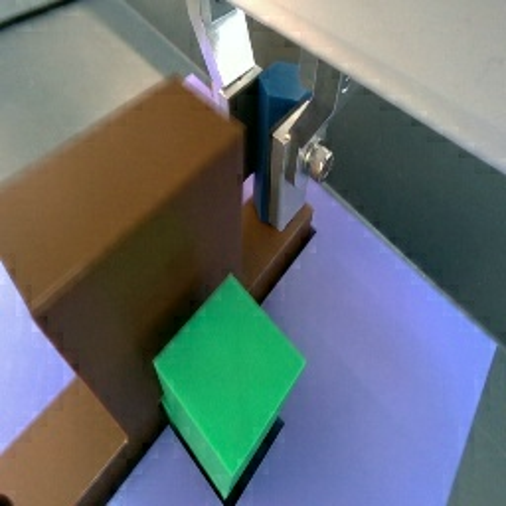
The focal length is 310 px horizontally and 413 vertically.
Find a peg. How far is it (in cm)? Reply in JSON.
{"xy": [267, 119], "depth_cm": 12.9}
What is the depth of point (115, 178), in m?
0.07
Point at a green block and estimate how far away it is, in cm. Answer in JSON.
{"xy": [230, 384], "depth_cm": 8.1}
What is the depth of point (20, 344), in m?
0.13
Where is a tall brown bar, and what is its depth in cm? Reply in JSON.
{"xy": [119, 238], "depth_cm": 6.2}
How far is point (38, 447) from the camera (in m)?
0.11
